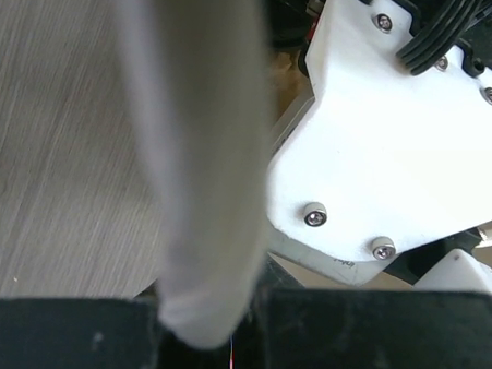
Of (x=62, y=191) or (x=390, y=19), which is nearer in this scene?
(x=390, y=19)

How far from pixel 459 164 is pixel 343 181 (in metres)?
0.032

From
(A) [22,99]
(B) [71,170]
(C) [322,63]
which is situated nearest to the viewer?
(C) [322,63]

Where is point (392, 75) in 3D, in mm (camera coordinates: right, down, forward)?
(37, -28, 108)

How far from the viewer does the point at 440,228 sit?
0.356ft

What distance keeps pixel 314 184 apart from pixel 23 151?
29.3 cm

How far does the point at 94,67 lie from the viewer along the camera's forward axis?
1.069ft

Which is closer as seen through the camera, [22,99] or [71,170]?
[22,99]

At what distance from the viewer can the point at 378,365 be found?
32 mm

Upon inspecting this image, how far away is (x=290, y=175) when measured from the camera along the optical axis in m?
0.102

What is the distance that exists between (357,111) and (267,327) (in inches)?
2.80

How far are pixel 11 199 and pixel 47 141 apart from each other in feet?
0.178

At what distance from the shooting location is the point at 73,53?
31.9 centimetres

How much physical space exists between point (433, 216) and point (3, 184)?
1.059 feet

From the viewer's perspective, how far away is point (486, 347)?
3.3 cm

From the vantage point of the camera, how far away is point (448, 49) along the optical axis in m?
0.114

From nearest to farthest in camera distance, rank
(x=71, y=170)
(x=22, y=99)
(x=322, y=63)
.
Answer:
(x=322, y=63) < (x=22, y=99) < (x=71, y=170)

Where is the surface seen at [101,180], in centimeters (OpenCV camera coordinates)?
(-11.8, -0.3, 34.9)

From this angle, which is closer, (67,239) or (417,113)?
(417,113)

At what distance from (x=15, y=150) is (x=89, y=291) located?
13.5cm

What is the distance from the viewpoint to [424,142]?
106 millimetres

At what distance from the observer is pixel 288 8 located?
0.244 meters

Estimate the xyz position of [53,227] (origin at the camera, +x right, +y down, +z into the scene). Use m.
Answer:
(-0.157, 0.035, 0.348)
